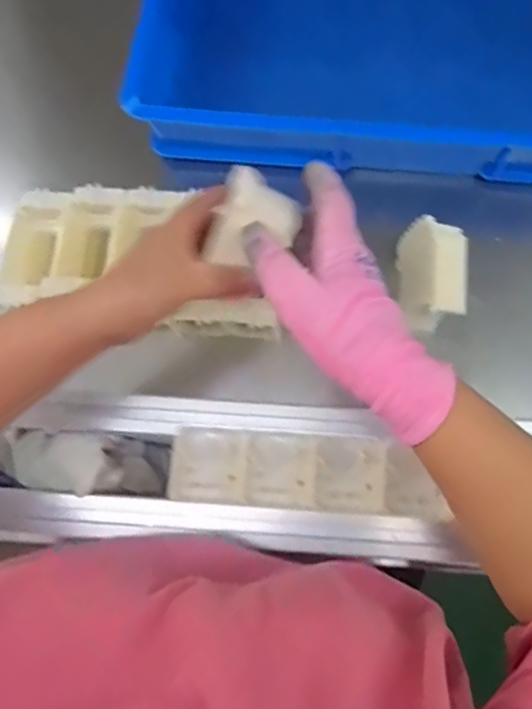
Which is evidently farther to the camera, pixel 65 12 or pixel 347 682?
pixel 65 12

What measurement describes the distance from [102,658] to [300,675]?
0.291 feet

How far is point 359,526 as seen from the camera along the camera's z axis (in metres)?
0.431

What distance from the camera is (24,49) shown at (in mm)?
1362

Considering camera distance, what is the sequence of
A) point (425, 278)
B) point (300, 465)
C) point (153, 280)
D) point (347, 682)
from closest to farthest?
1. point (347, 682)
2. point (153, 280)
3. point (300, 465)
4. point (425, 278)

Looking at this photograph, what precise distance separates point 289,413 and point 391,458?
0.272ft

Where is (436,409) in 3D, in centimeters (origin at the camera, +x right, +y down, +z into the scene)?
(9.1, 2.9, 30.3)

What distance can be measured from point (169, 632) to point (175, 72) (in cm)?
57.9

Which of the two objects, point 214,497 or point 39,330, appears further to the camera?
point 214,497

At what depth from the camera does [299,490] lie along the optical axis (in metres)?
0.435

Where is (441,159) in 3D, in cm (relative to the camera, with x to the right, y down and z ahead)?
(19.4, -21.6, 59.9)

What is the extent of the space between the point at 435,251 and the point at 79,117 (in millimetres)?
1386

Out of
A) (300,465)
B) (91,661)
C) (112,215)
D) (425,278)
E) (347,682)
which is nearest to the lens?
(347,682)

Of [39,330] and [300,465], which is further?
[300,465]

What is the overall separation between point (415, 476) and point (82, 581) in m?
0.227

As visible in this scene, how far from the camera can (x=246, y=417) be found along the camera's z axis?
1.471 ft

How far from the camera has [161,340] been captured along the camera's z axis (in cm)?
69.6

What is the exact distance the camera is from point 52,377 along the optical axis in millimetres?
374

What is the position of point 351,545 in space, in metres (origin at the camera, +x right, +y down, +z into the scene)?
(0.064, 0.138, 0.433)

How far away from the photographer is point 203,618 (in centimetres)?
30.0

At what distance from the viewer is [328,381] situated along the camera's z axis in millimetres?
696

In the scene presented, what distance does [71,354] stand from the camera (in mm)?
370

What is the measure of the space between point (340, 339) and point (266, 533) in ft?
0.642
